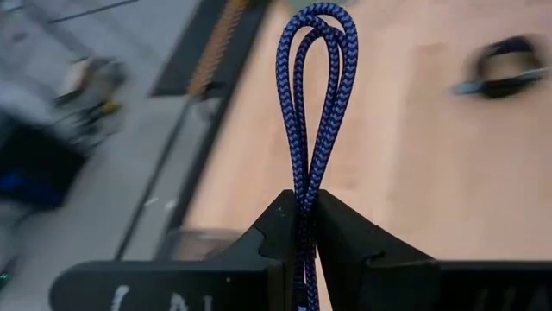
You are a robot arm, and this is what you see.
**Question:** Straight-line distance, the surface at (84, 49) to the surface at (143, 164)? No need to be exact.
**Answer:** approximately 7 feet

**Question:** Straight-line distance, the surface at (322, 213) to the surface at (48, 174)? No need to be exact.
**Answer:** approximately 7 feet

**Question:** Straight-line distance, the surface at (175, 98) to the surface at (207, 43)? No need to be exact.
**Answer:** approximately 2 feet

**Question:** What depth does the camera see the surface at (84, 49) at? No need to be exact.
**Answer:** approximately 10 feet

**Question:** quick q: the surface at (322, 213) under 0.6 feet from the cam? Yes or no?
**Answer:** yes

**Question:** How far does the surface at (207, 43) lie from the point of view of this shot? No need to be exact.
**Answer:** approximately 7 feet

